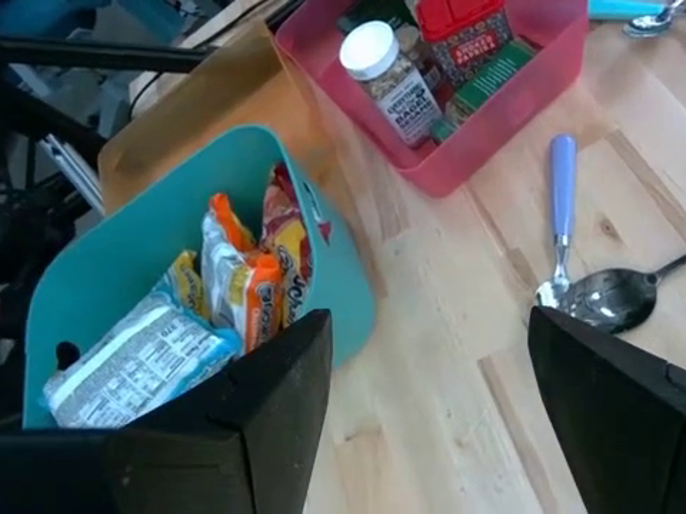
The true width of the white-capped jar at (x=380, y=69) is 4 cm.
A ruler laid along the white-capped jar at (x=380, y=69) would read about 10 cm.
